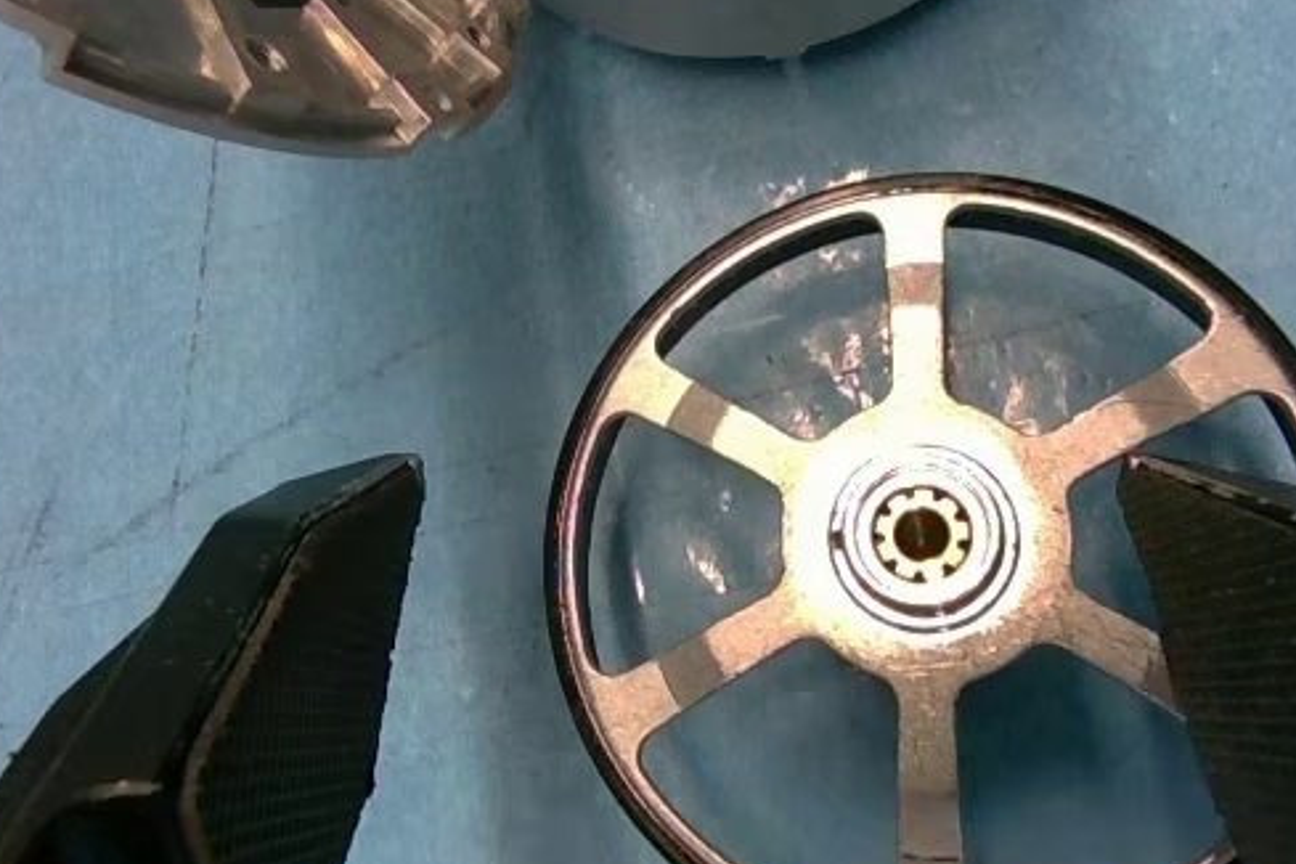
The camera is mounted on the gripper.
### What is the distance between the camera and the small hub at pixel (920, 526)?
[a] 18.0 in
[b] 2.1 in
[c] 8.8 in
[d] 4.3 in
[d] 4.3 in

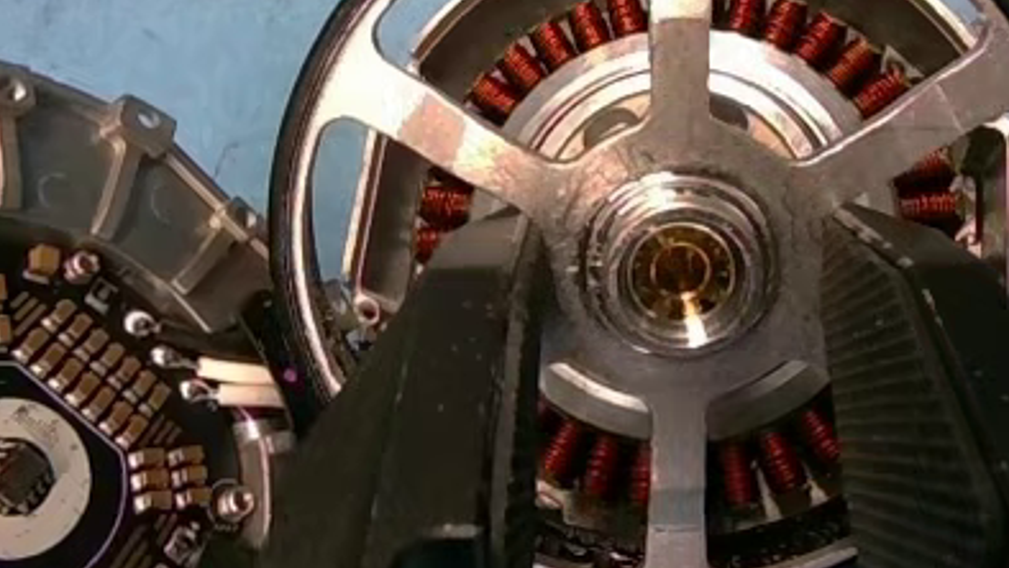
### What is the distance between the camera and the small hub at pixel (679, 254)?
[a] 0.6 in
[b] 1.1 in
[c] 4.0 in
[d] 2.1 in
[c] 4.0 in

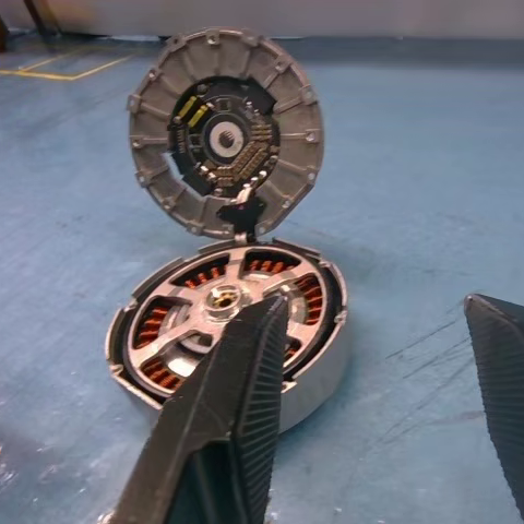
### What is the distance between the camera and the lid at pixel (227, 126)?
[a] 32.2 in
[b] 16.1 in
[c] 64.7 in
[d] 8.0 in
[d] 8.0 in

